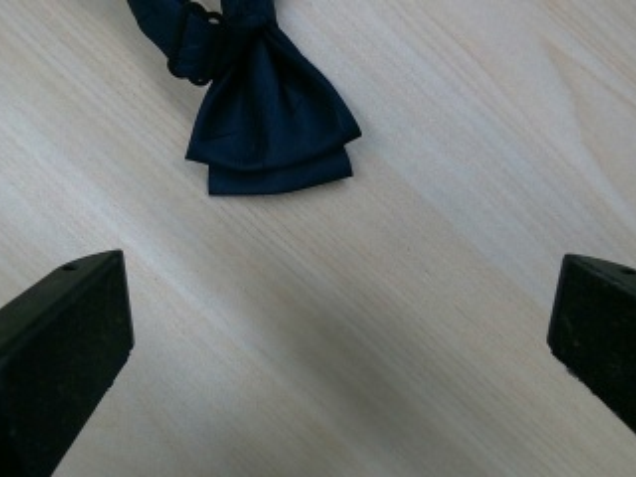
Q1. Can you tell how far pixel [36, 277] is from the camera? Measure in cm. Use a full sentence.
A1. The estimated depth of pixel [36, 277] from the camera is 14.4 cm.

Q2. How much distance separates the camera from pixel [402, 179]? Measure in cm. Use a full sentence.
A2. The z-distance from the camera to pixel [402, 179] is 15.0 cm.

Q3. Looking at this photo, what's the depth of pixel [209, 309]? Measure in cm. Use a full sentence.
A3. The camera depth at pixel [209, 309] is 14.7 cm.

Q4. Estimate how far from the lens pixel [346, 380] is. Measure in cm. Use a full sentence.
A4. The distance from the camera to pixel [346, 380] is 14.9 cm.

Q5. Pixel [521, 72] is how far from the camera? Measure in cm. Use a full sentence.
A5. Seen from the camera, pixel [521, 72] lies at a depth of 15.2 cm.

